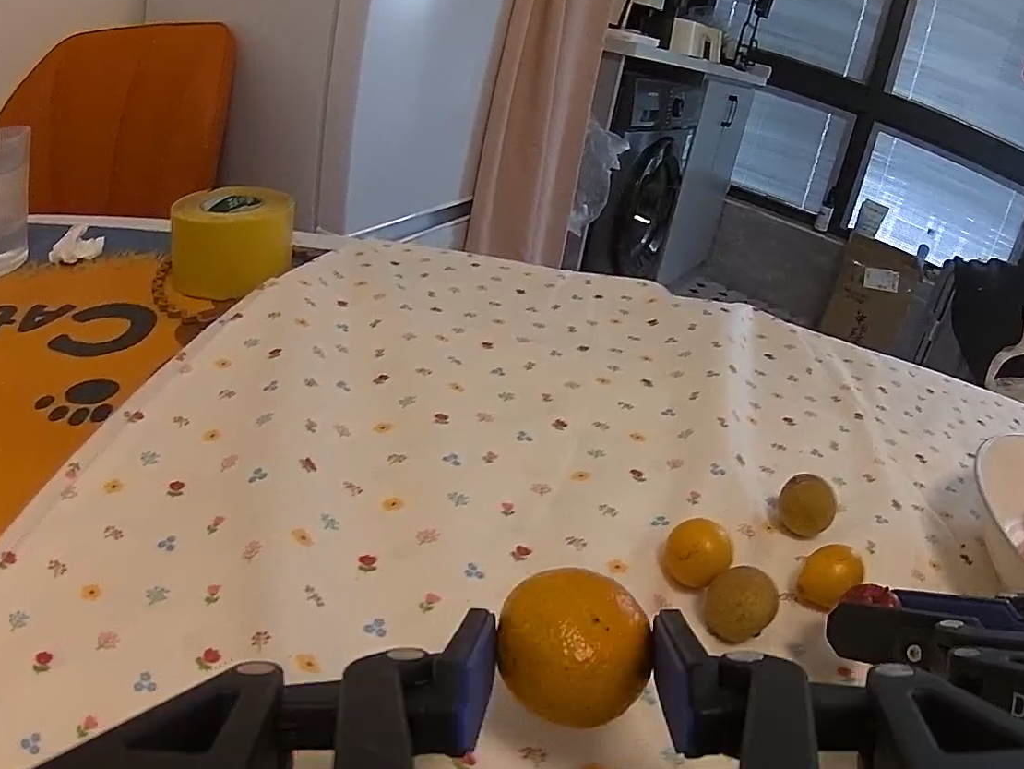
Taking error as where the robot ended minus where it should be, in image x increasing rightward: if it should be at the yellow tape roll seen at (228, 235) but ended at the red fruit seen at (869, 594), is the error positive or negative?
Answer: Positive.
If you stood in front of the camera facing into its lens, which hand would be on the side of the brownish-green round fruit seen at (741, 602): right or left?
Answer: Left.
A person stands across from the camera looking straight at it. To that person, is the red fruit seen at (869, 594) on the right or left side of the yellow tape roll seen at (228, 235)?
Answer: Left.
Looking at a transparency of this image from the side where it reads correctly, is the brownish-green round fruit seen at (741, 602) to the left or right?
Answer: Right.
